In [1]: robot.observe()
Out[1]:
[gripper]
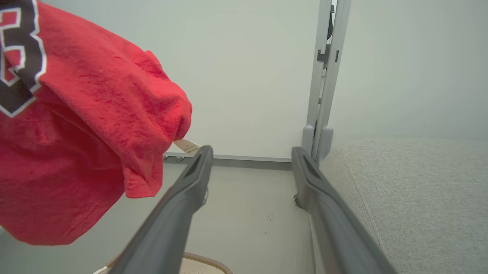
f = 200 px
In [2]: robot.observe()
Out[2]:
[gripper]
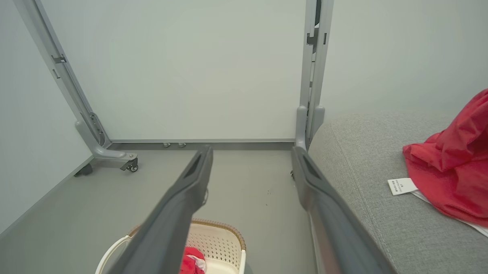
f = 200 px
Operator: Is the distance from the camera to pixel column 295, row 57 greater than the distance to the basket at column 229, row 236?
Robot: Yes
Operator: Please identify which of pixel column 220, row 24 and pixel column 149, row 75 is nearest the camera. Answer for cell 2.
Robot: Pixel column 220, row 24
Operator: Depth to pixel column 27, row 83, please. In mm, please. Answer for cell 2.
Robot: 636 millimetres
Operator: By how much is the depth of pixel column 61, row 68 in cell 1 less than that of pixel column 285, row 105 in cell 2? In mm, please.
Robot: 657 millimetres
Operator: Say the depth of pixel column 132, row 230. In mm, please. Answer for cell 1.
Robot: 662 millimetres
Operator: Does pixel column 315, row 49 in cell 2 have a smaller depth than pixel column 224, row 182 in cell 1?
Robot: Yes
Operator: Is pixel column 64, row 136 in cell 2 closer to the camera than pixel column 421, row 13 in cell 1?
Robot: No
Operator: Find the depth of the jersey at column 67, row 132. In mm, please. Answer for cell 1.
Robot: 174 millimetres
